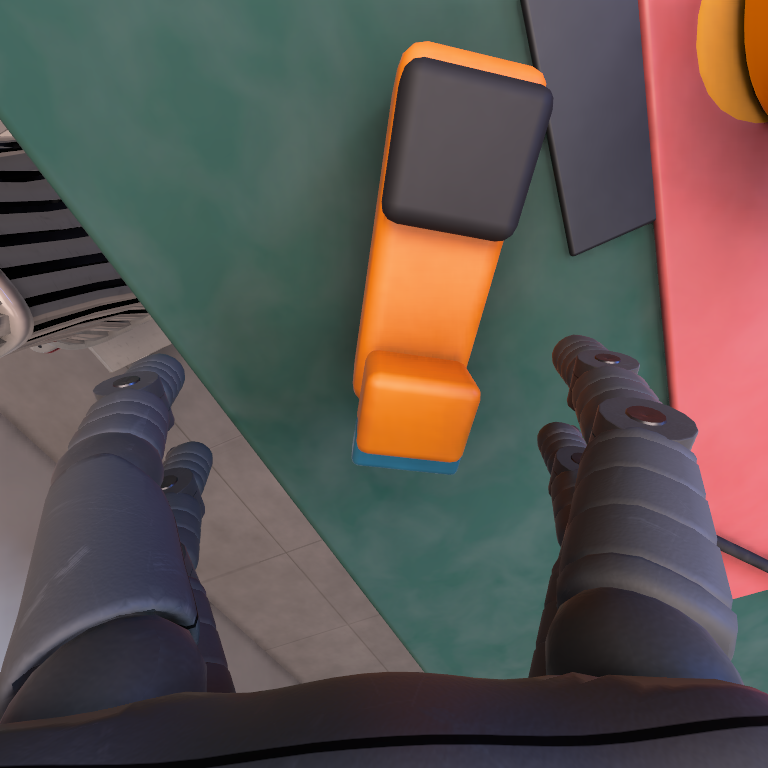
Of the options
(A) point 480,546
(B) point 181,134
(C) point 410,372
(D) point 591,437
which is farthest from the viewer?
(A) point 480,546

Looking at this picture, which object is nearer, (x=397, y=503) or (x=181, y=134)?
(x=181, y=134)

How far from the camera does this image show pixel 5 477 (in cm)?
103.9

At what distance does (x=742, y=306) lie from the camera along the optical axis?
186 mm

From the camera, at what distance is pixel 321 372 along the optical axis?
20.0 cm

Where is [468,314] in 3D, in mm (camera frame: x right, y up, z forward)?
(34, 28, 142)

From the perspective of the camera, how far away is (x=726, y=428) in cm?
22.1

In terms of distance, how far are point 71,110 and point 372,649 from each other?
2.142 m

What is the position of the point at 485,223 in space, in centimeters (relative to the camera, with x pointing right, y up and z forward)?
(3.4, 5.4, 11.8)

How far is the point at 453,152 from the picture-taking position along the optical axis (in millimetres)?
109

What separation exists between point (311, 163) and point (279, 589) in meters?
1.725

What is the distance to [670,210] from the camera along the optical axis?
16.4cm

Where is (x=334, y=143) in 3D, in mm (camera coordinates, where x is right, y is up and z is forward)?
(-21, 104, 152)

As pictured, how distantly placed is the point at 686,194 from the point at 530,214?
0.069 m

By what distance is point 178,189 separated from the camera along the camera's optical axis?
0.158 m

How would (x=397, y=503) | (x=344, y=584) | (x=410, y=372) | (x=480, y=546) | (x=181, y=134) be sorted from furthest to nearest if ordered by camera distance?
1. (x=344, y=584)
2. (x=480, y=546)
3. (x=397, y=503)
4. (x=181, y=134)
5. (x=410, y=372)

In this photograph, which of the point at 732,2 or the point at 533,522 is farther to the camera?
the point at 533,522

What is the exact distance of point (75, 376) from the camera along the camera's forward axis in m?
1.046

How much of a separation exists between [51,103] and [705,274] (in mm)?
305

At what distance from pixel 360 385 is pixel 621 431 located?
0.104 metres

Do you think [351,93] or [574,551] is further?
[351,93]

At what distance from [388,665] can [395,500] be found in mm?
2080

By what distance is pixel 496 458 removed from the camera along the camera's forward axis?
9.14 inches
